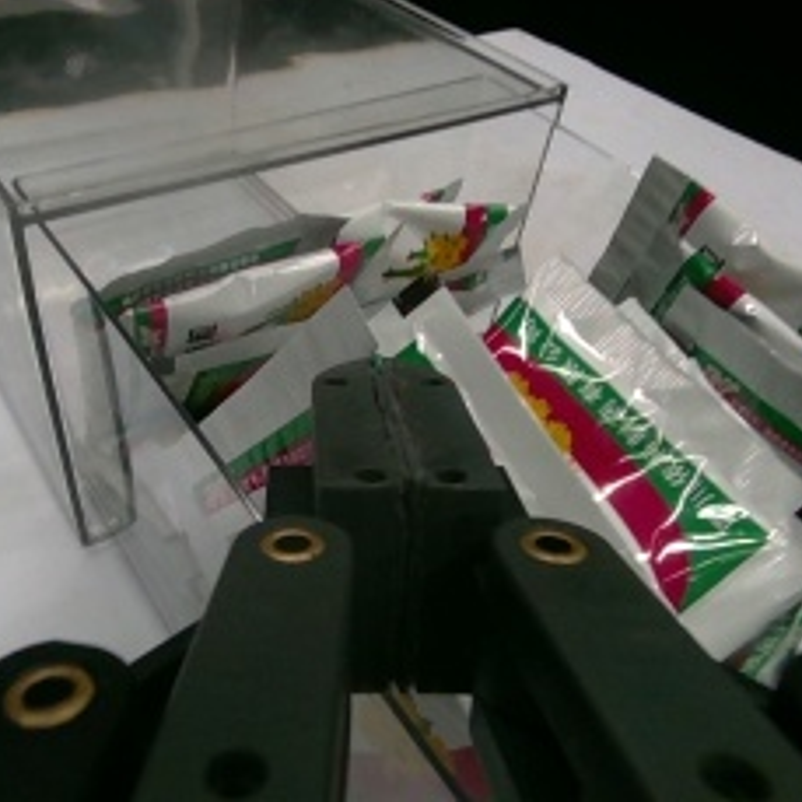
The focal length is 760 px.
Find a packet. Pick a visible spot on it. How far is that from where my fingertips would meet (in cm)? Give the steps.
Where the fingertips would meet: at (366, 432), depth ≈ 11.4 cm
Packet: at (632, 460), depth ≈ 13.3 cm
Forward = object depth - fingertip depth = 13.3 - 11.4 = 1.9 cm
Right of the fingertips ≈ 4.9 cm
Down from the fingertips ≈ 0.6 cm
Distance = sqrt(forward^2 + right^2 + down^2) = sqrt(1.9^2 + 4.9^2 + 0.6^2) = 5.3 cm
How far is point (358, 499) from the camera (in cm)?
7.9
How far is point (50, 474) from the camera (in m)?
0.228
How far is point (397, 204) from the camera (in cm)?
20.9
